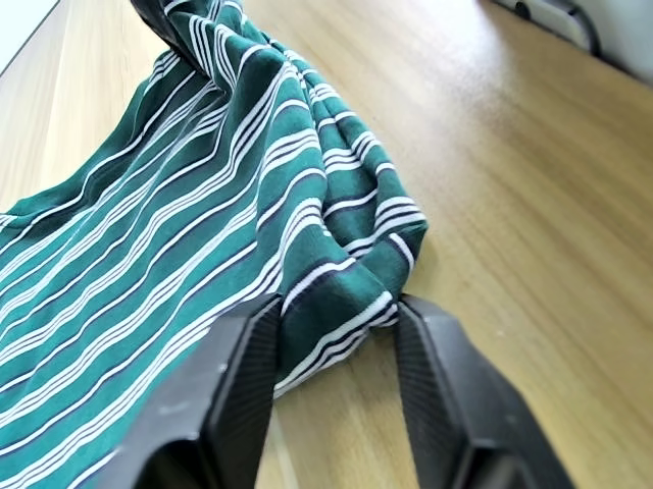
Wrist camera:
deeper of the spot at <607, 38> and the spot at <231, 370>: spot at <607, 38>
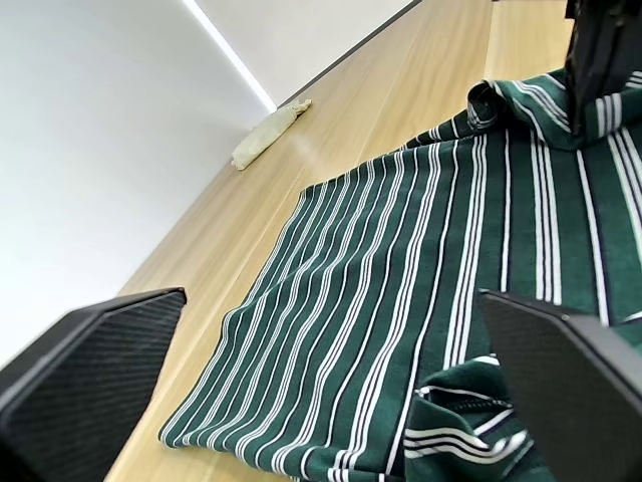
deeper of the small pale rag at <269, 130> and the spot at <361, 260>: small pale rag at <269, 130>
